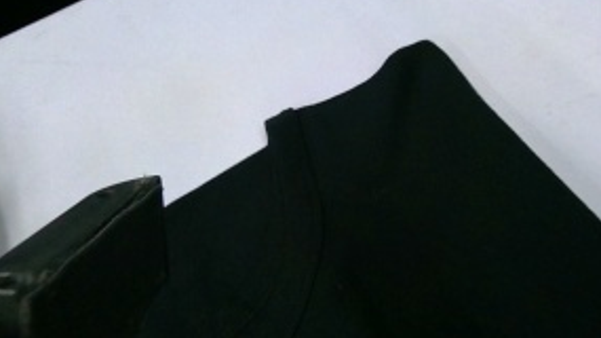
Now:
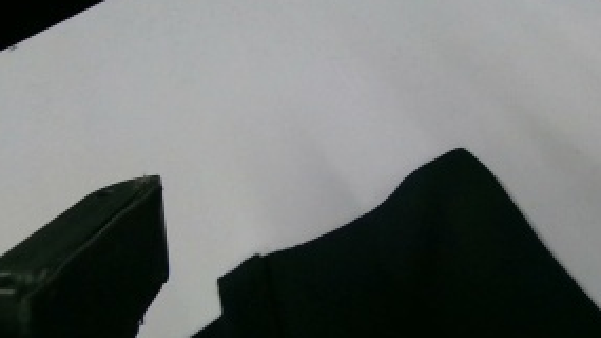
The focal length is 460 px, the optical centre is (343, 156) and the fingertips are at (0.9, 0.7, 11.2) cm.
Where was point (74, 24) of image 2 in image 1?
out of view
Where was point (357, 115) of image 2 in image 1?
[358, 27]
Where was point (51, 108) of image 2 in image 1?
[137, 31]
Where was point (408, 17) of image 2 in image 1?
out of view
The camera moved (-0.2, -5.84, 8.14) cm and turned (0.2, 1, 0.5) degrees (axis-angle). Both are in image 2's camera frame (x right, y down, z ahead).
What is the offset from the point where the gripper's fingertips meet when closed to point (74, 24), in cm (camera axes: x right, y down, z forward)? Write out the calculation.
Same point in image 1: out of view, so can't triangulate
Estimated depth ≈ 25.3 cm
Right of the camera = (x - centre x) · depth / focal length = (74 - 343) · 25.3 / 460 = -14.8 cm
Down from the camera = (y - centre y) · depth / focal length = (24 - 156) · 25.3 / 460 = -7.3 cm
Offset = (right, down, depth) - fingertips = (-14.8, -7.3, 25.3) - (0.9, 0.7, 11.2) = (-15.7, -8.0, 14.1) cm
Is that point where the fingertips would close? no
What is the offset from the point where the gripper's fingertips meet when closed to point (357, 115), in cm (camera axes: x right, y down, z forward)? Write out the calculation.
Same point in image 1: (358, 27)
Lens distortion: small
With the camera's turn undone = (358, 27) rotated by (-0.2, -1, -0.5) degrees = (349, 29)
Shift in y = 29 - 115 = -86 px
Pixels from centre = 29 - 156 = -127 px
Depth = (focal length · move down - pixels from centre · move ahead) / shift = (460 · (-5.84) - (-127) · 8.14) / (-86) = (-2686.4 - (-1033.78)) / (-86) = -1652.62 / (-86) = 19.2 cm
Right of the camera = (x - centre x) · depth / focal length = (357 - 343) · 19.2 / 460 = 0.6 cm
Down from the camera = (y - centre y) · depth / focal length = (115 - 156) · 19.2 / 460 = -1.7 cm
Offset = (right, down, depth) - fingertips = (0.6, -1.7, 19.2) - (0.9, 0.7, 11.2) = (-0.3, -2.4, 8.0) cm
Is that point where the fingertips would close? no
